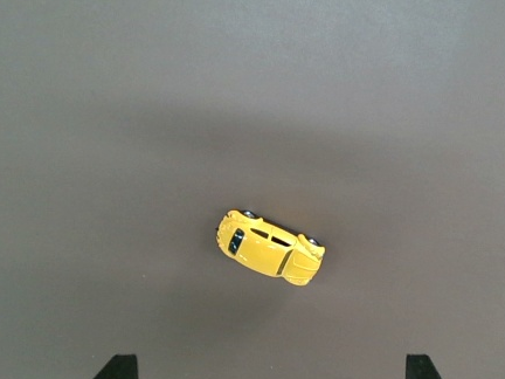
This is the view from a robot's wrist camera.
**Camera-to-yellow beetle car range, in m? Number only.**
0.422

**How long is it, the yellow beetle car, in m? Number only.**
0.103

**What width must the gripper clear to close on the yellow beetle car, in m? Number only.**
0.045

